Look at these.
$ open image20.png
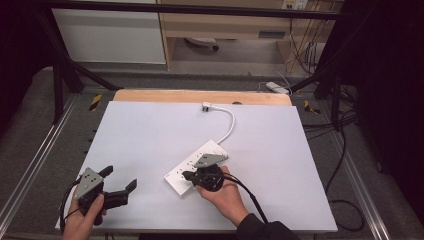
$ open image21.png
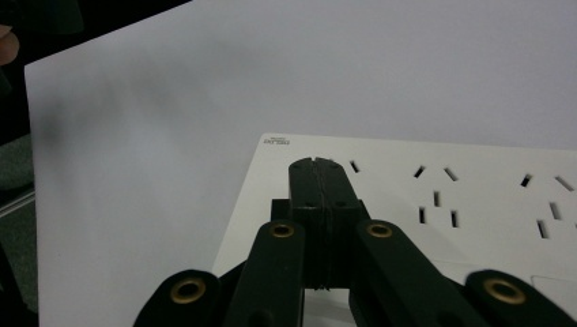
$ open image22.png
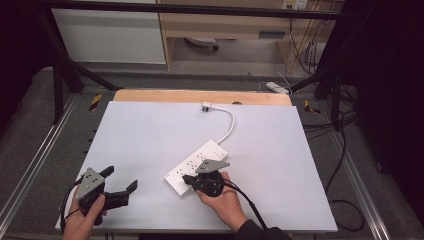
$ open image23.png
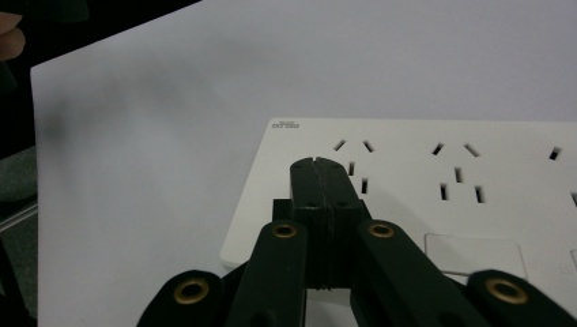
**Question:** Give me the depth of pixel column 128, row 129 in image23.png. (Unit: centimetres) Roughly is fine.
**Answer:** Roughly 22cm.

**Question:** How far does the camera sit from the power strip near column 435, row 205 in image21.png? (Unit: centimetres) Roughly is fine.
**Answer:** Its depth is about 13cm.

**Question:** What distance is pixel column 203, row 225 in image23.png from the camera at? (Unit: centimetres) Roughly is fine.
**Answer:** I'd estimate 16cm.

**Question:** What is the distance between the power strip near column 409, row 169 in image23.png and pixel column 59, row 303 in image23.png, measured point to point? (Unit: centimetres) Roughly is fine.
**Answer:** Best guess: 18cm.

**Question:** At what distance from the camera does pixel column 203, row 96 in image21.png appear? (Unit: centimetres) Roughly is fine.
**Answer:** I'd estimate 24cm.

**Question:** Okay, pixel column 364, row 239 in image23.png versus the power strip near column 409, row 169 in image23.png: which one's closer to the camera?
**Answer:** Looks like pixel column 364, row 239 in image23.png.

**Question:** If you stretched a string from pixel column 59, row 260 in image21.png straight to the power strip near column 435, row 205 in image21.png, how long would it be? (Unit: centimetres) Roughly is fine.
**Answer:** It comes to 20cm.

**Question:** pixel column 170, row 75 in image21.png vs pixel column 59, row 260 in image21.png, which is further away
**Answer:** Pixel column 170, row 75 in image21.png lies farther out.

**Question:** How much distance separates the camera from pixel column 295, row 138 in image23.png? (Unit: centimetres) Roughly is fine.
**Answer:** Pixel column 295, row 138 in image23.png sits about 15cm away.

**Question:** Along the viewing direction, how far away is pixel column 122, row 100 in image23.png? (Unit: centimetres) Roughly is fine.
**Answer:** Its depth is about 25cm.

